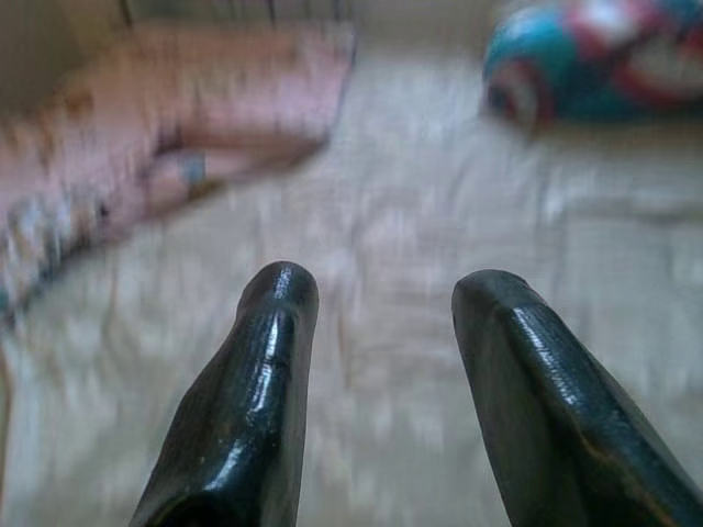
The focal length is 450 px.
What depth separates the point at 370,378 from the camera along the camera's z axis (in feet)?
1.510

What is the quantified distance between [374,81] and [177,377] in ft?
2.768

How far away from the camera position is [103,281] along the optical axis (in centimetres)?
57.3

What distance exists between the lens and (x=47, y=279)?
564 millimetres

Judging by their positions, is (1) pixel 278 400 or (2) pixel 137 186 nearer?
(1) pixel 278 400

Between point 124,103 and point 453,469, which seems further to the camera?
point 124,103

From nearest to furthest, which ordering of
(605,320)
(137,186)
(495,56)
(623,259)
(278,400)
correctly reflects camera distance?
(278,400) → (605,320) → (623,259) → (137,186) → (495,56)

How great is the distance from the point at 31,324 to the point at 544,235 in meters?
0.666

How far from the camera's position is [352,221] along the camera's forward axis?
66.6cm

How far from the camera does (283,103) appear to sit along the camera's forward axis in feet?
3.033

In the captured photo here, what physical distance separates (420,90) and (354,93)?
15.1 cm

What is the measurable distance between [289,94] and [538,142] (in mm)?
521

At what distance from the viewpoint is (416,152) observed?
810 mm

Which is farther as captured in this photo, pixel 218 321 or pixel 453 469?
pixel 218 321

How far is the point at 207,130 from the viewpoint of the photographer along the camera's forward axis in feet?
2.456

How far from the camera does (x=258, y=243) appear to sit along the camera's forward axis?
0.632 metres

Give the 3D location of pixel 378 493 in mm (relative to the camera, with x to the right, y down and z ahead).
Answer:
(25, 194, 375)

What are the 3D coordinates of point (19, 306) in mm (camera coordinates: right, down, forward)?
(-390, 50, 525)

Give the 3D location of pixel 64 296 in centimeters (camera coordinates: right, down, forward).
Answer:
(-35.4, 4.0, 55.2)

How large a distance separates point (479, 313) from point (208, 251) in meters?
0.577

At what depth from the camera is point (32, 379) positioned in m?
0.461

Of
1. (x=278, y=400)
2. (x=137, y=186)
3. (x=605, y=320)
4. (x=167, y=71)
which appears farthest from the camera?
(x=167, y=71)

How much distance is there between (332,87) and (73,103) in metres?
0.553
